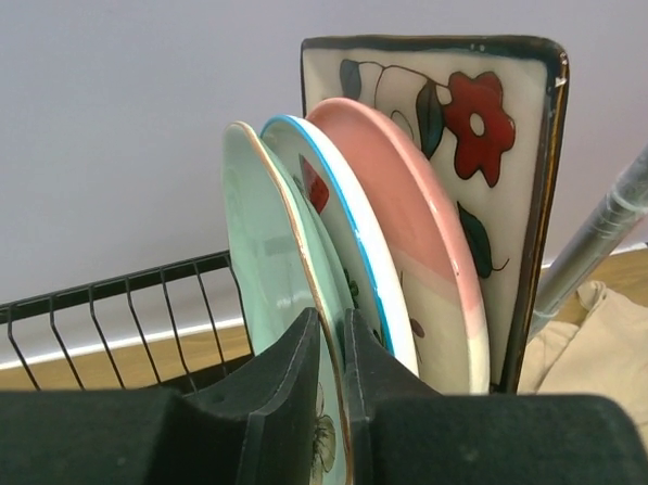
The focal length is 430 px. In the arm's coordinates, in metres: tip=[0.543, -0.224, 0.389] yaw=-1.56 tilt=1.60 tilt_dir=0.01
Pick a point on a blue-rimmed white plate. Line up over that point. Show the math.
Blue-rimmed white plate: at (326, 201)
Spot straight below the gripper: (331, 319)
Gap right in the picture ≈ -0.004 m
Gap up in the picture ≈ 0.049 m
Picture right, in the arm's axes = (cos(yaw), sin(yaw)) = (cos(-1.56), sin(-1.56)) = (0.011, -1.000)
Picture up, in the arm's axes = (-sin(yaw), cos(yaw)) = (1.000, 0.011)
Move = gap right × picture right + gap up × picture up = -0.004 × (0.011, -1.000) + 0.049 × (1.000, 0.011) = (0.049, 0.005) m
Target = tip + move = (0.543, -0.224) + (0.049, 0.005) = (0.592, -0.219) m
Distance to move = √(0.049² + 0.005²) = 0.049 m
Lined up to begin with (within 0.02 m)? 0.049 ≥ 0.02, so no
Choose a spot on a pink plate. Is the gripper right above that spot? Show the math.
Pink plate: at (413, 217)
Spot straight below the gripper: (331, 319)
Gap right in the picture ≈ 0.026 m
Gap up in the picture ≈ 0.031 m
Picture right, in the arm's axes = (cos(yaw), sin(yaw)) = (cos(-1.56), sin(-1.56)) = (0.011, -1.000)
Picture up, in the arm's axes = (-sin(yaw), cos(yaw)) = (1.000, 0.011)
Move = gap right × picture right + gap up × picture up = 0.026 × (0.011, -1.000) + 0.031 × (1.000, 0.011) = (0.031, -0.026) m
Target = tip + move = (0.543, -0.224) + (0.031, -0.026) = (0.574, -0.250) m
Distance to move = √(0.031² + (-0.026)²) = 0.040 m
Lined up (within 0.02 m)? 0.040 ≥ 0.02, so no
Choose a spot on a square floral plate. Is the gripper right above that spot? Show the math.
Square floral plate: at (478, 119)
Spot straight below the gripper: (331, 319)
Gap right in the picture ≈ 0.045 m
Gap up in the picture ≈ 0.049 m
Picture right, in the arm's axes = (cos(yaw), sin(yaw)) = (cos(-1.56), sin(-1.56)) = (0.011, -1.000)
Picture up, in the arm's axes = (-sin(yaw), cos(yaw)) = (1.000, 0.011)
Move = gap right × picture right + gap up × picture up = 0.045 × (0.011, -1.000) + 0.049 × (1.000, 0.011) = (0.049, -0.044) m
Target = tip + move = (0.543, -0.224) + (0.049, -0.044) = (0.592, -0.268) m
Distance to move = √(0.049² + (-0.044)²) = 0.066 m
Lined up (within 0.02 m)? 0.066 ≥ 0.02, so no
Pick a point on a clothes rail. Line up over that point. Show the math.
Clothes rail: at (624, 206)
Spot straight below the gripper: (331, 319)
Gap right in the picture ≈ 0.146 m
Gap up in the picture ≈ 0.078 m
Picture right, in the arm's axes = (cos(yaw), sin(yaw)) = (cos(-1.56), sin(-1.56)) = (0.011, -1.000)
Picture up, in the arm's axes = (-sin(yaw), cos(yaw)) = (1.000, 0.011)
Move = gap right × picture right + gap up × picture up = 0.146 × (0.011, -1.000) + 0.078 × (1.000, 0.011) = (0.080, -0.145) m
Target = tip + move = (0.543, -0.224) + (0.080, -0.145) = (0.623, -0.369) m
Distance to move = √(0.080² + (-0.145)²) = 0.166 m
Lined up to begin with (within 0.02 m)? 0.166 ≥ 0.02, so no
